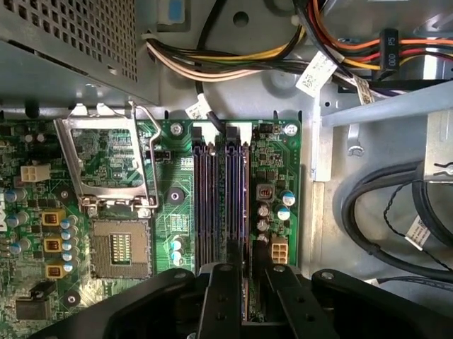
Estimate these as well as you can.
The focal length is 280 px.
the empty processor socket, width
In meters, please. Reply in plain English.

roughly 0.039 m

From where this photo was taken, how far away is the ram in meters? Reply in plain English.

The depth is 0.167 m.

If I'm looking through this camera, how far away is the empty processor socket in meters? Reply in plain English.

Depth: 0.188 m.

